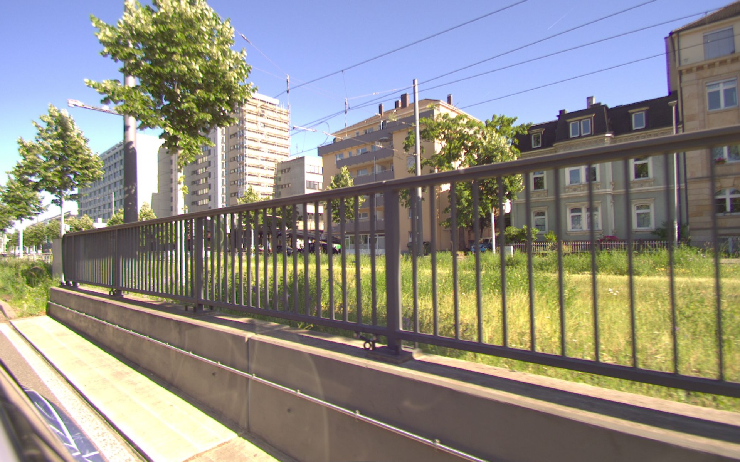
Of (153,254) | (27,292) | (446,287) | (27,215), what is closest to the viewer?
(153,254)

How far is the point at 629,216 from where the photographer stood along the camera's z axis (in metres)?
30.5

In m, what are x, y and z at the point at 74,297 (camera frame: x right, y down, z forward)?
(-4.59, 1.03, 6.09)

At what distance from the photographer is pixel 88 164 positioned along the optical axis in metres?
14.4

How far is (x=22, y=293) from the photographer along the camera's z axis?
8.62 meters

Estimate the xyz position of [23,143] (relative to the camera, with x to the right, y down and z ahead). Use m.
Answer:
(-11.55, -2.84, 13.04)

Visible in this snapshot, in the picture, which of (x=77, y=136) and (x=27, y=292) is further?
(x=77, y=136)

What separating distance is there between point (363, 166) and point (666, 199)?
31.1 meters

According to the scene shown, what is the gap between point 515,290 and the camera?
5558mm

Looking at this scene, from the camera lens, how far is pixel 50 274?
1020 cm

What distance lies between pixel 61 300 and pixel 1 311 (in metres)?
2.09

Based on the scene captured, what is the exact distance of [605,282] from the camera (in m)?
8.58

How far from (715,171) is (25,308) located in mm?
37498

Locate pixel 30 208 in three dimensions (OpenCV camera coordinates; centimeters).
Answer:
(-1799, -112, 2073)

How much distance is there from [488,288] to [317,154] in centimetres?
5097

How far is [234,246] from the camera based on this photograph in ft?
11.0

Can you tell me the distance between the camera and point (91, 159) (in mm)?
14611

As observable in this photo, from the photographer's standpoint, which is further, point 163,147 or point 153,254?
point 163,147

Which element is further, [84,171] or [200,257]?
[84,171]

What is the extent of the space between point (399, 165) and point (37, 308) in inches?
1540

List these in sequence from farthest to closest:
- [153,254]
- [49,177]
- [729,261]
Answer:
[49,177]
[729,261]
[153,254]

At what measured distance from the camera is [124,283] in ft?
23.7

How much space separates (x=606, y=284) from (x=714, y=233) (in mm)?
26604
